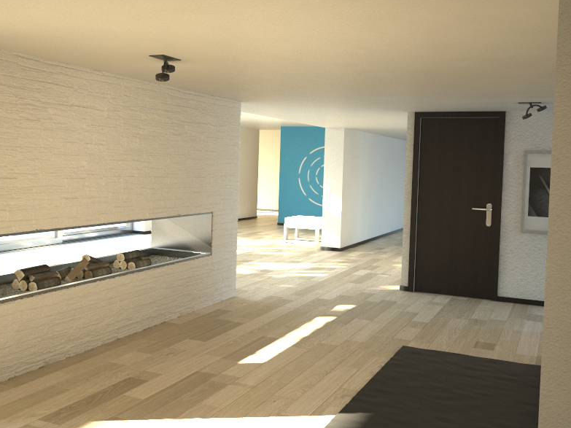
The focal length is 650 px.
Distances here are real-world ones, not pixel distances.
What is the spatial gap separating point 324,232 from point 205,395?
6.77 meters

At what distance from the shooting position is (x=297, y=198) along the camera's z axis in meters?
14.2

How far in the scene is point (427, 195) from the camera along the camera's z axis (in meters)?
7.04

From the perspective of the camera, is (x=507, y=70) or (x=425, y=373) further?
(x=425, y=373)

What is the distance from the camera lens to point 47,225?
4.06 m

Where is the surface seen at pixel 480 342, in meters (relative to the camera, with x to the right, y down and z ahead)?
(1.52, 1.00, 5.15)

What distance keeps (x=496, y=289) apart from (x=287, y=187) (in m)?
7.96

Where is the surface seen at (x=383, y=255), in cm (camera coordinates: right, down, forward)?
(150, 63, 1001)

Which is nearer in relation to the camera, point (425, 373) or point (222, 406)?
point (222, 406)

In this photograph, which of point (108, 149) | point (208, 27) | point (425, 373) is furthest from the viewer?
point (108, 149)

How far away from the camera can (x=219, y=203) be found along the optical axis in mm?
6127

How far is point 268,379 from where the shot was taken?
406 cm

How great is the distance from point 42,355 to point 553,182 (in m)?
3.33

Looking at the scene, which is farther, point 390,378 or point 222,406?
point 390,378

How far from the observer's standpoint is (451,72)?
4.11 meters

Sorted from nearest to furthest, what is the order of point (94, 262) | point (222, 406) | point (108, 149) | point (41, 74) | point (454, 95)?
1. point (222, 406)
2. point (41, 74)
3. point (108, 149)
4. point (94, 262)
5. point (454, 95)

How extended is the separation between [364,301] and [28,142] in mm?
3787

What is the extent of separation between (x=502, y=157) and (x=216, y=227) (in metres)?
3.00

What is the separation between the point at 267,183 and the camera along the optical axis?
61.4ft

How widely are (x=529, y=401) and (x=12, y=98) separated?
350cm

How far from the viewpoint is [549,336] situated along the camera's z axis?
2.03 meters

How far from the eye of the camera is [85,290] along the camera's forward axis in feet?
14.6

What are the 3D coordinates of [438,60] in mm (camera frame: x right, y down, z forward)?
(868, -869, 3677)
